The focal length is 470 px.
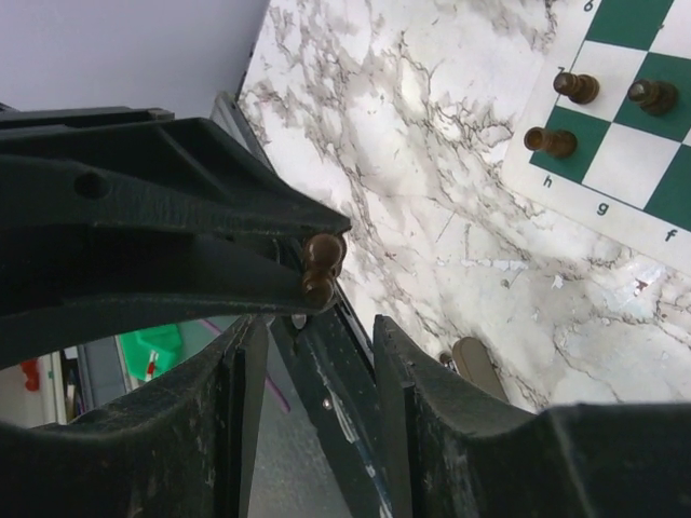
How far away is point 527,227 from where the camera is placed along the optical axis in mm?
306

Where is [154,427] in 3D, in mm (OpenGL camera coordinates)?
(-25, -22, -60)

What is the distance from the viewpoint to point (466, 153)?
1.121 ft

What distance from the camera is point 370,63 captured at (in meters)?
0.423

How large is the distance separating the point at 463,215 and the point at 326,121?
0.205 meters

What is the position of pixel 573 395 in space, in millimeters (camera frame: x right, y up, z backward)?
(138, -83, -285)

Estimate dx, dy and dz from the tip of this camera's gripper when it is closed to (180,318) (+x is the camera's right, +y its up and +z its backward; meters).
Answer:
(-0.050, -0.001, -0.016)

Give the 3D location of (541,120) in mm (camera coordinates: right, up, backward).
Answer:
(122, 86, -294)

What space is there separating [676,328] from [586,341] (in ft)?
0.157

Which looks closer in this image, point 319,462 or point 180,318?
point 180,318

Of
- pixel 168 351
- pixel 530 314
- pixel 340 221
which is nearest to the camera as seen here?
pixel 340 221

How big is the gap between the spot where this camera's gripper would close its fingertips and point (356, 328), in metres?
0.313

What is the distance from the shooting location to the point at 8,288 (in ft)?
0.487

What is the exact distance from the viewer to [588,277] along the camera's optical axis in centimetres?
27.5

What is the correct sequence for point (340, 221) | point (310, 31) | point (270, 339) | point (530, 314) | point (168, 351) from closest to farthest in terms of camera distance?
point (340, 221)
point (530, 314)
point (310, 31)
point (270, 339)
point (168, 351)

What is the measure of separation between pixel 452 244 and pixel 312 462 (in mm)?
314

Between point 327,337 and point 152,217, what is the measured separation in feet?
1.193

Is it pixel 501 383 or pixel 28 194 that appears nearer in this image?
pixel 28 194

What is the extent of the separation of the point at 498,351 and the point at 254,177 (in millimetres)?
227

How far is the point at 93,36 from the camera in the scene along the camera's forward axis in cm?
56.5

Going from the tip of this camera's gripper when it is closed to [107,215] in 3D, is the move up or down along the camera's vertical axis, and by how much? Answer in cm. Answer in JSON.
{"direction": "up", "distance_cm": 3.3}

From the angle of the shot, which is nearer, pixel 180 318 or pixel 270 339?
pixel 180 318

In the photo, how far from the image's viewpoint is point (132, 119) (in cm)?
17.7

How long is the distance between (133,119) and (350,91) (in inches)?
11.93

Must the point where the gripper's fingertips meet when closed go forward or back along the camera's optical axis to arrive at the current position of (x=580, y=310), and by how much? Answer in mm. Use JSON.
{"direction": "forward", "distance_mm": 132}

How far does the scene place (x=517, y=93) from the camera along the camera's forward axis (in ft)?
1.006

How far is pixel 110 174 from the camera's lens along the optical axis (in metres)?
0.137
